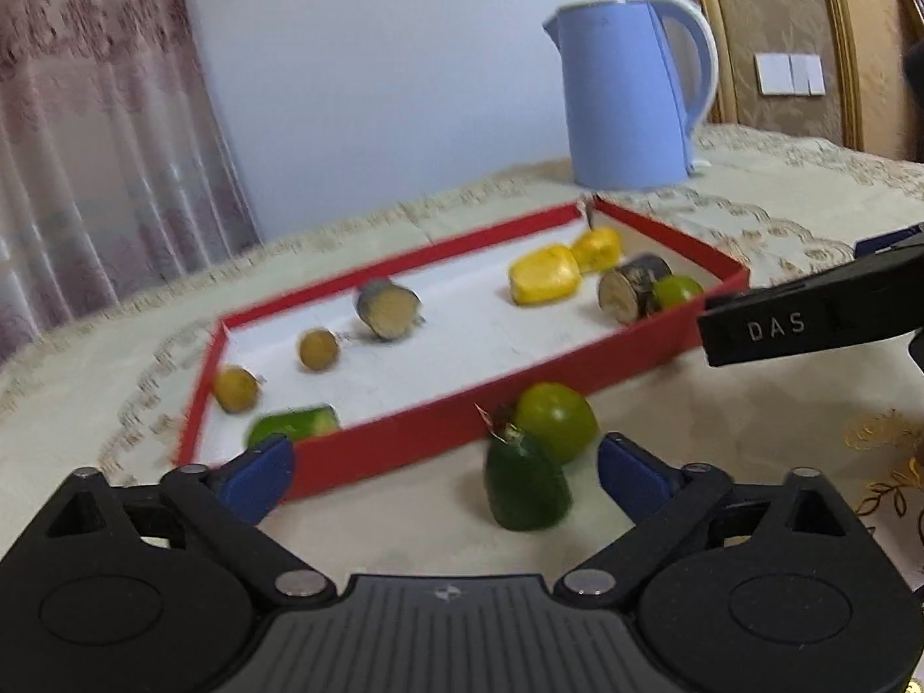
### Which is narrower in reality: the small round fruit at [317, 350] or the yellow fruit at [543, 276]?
The small round fruit.

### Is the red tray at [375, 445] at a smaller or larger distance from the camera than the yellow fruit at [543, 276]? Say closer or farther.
Closer.

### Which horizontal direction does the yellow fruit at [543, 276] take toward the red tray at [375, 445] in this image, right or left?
Left.

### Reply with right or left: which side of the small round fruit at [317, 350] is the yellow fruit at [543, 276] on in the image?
Right.

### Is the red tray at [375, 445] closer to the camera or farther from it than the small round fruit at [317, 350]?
Closer.

